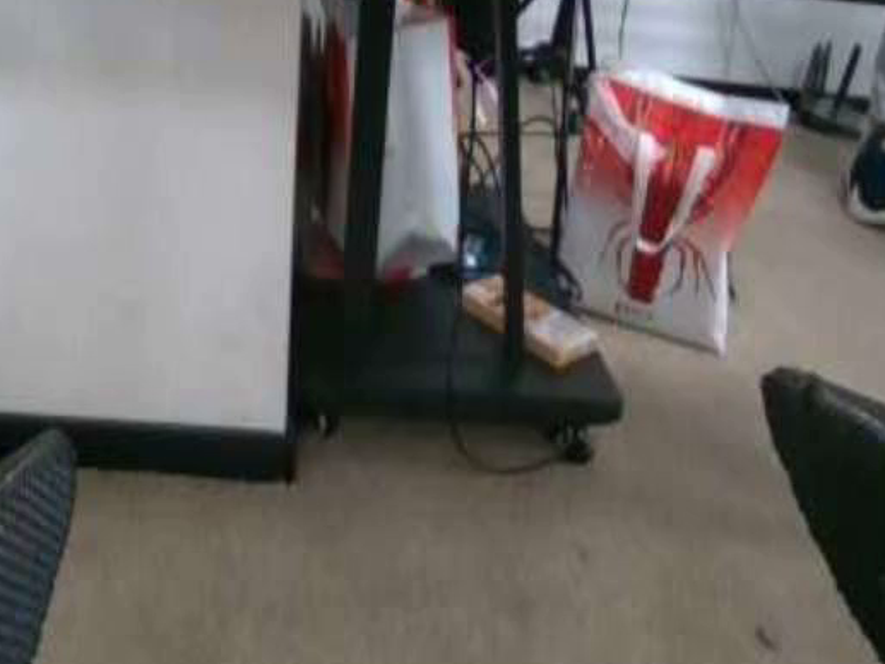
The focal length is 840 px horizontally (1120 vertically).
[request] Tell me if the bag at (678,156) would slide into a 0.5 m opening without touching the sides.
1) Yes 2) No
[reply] 1
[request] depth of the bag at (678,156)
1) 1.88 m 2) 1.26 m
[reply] 2
